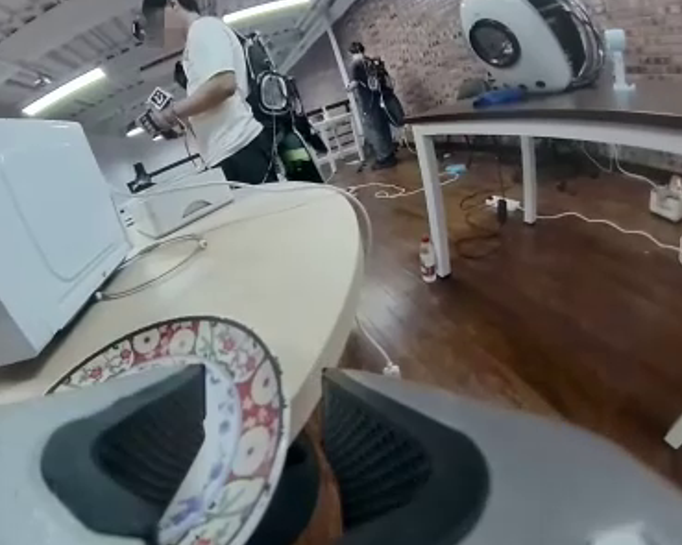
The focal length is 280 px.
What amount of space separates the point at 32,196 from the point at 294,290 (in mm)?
291

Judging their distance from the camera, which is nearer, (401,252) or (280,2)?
(401,252)

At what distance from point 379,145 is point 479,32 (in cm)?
266.4

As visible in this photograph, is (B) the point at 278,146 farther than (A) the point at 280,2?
No

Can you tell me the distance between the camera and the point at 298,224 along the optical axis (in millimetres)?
331

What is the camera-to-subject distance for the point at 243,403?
0.390 ft

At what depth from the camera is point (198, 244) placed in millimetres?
340

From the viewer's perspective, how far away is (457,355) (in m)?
0.968

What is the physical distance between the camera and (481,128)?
0.757 metres

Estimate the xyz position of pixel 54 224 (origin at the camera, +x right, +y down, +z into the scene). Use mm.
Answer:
(-305, -44, 198)

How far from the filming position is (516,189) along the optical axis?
6.161 ft

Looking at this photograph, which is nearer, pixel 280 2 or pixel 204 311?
pixel 204 311

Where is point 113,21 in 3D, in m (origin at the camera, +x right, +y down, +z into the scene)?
(-2.419, -2.914, 1.725)

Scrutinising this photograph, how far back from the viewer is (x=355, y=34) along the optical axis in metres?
3.408

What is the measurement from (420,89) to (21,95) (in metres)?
5.410

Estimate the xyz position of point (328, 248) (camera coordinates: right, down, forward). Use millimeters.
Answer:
(-11, -22, 256)

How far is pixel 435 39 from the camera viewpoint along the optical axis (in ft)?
8.190

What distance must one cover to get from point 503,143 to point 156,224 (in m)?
3.069

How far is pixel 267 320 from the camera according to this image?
185mm

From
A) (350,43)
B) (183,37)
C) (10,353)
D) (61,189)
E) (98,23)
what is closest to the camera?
(10,353)

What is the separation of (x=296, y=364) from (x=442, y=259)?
124.3cm

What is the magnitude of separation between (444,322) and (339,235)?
0.954 metres

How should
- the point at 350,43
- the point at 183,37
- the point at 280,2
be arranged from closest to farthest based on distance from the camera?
the point at 183,37 → the point at 280,2 → the point at 350,43
